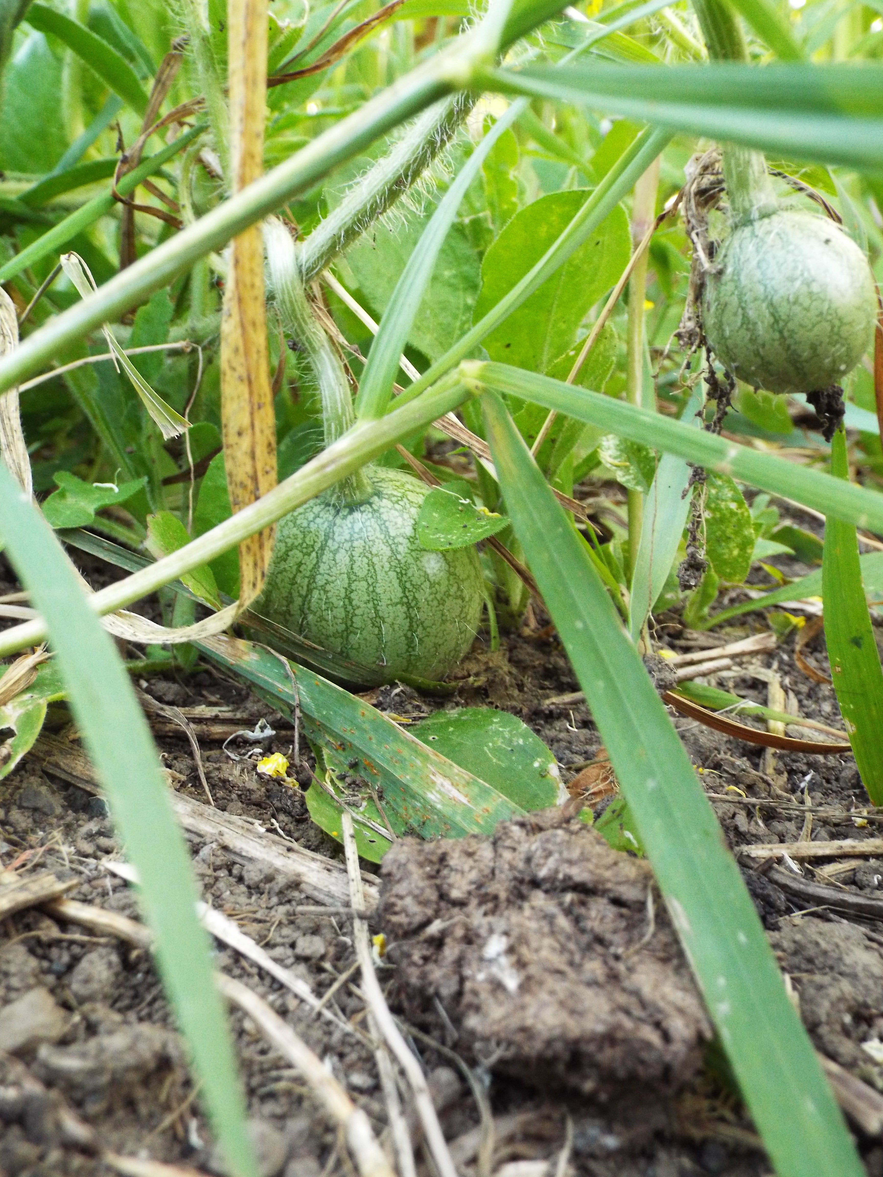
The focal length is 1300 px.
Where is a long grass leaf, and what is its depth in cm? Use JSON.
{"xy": [419, 280], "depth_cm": 30.1}
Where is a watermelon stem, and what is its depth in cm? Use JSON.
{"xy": [313, 349], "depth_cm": 34.2}
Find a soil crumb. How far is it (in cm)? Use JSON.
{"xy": [544, 958], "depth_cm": 24.3}
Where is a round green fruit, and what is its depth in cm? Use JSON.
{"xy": [373, 583], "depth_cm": 35.1}
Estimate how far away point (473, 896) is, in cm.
25.9
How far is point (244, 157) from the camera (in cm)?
25.5
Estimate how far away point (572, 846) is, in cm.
26.1
